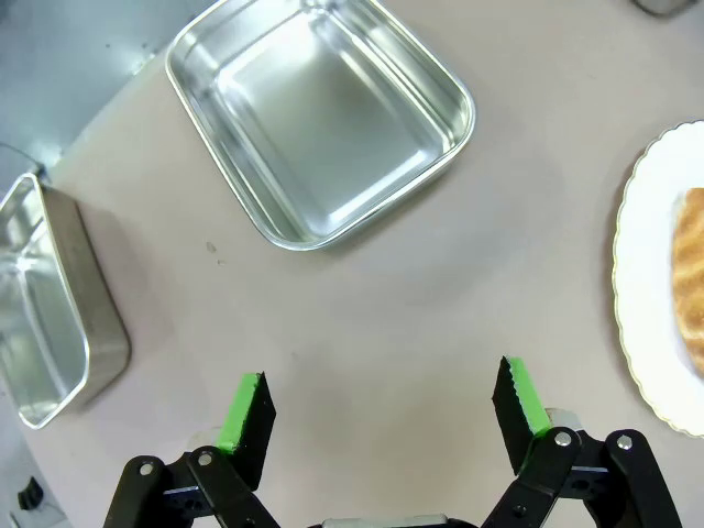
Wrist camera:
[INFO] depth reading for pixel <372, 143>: 24.5 cm
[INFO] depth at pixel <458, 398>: 22.6 cm
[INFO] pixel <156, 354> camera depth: 26.5 cm
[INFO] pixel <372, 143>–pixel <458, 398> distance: 16.7 cm
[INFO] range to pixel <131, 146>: 28.2 cm
